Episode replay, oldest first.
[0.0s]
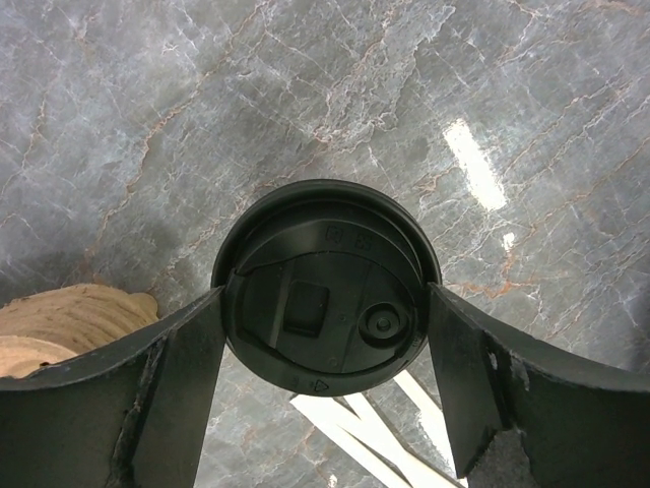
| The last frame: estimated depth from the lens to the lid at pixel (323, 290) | 14.0 cm |
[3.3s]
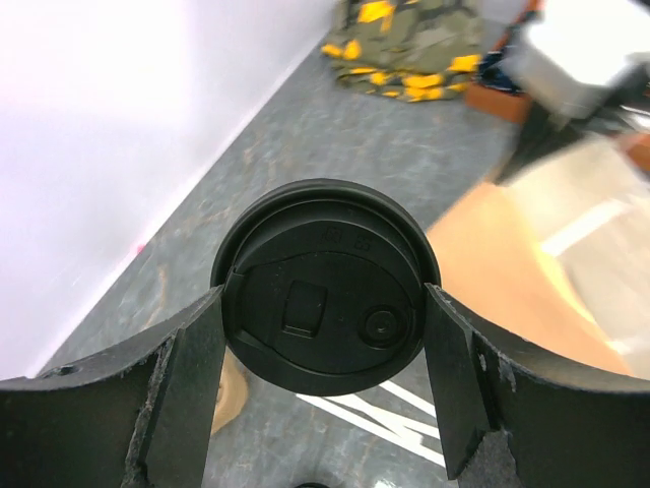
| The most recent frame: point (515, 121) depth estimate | 67.2 cm |
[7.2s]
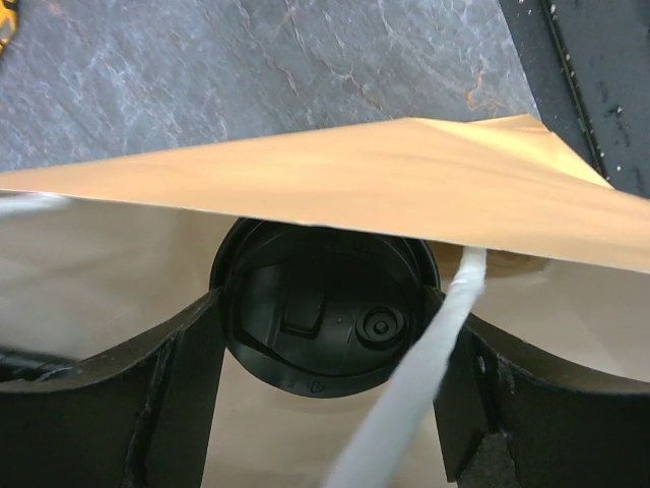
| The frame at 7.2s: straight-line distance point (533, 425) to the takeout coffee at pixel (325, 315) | 7.6 cm |
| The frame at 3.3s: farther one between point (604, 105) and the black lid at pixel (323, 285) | Point (604, 105) |
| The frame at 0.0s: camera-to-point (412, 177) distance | 23.1 cm |
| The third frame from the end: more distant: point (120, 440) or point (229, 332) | Point (229, 332) |
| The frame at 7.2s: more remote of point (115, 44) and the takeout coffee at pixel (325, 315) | Point (115, 44) |
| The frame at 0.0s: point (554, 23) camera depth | 20.7 cm |
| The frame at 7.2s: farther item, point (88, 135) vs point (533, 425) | Point (88, 135) |
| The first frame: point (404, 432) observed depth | 28.6 cm |
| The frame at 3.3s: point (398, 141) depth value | 71.2 cm |
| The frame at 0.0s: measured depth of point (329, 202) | 14.6 cm |
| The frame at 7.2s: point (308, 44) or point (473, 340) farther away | Point (308, 44) |
